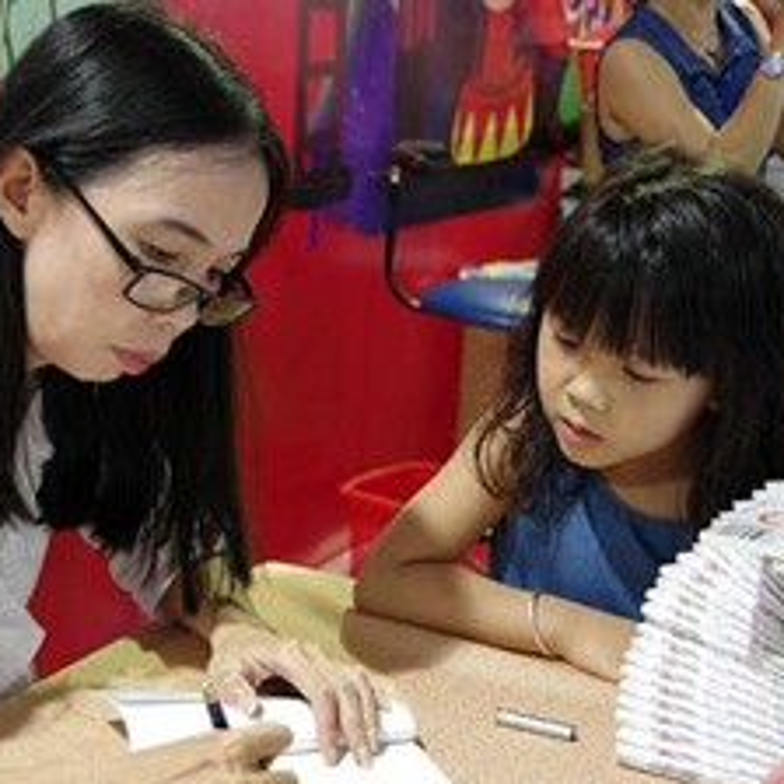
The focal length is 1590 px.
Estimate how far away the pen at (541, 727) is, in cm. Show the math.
Edge pixels: (494, 715), (579, 736)
Real span parallel to the image plane ≈ 7.9 cm
Span in the image = sqrt((579 - 494)^2 + (736 - 715)^2) = 88 px
Depth = focal length * real span / span in the image = 1590 * 7.9 / 88 = 142.7 cm
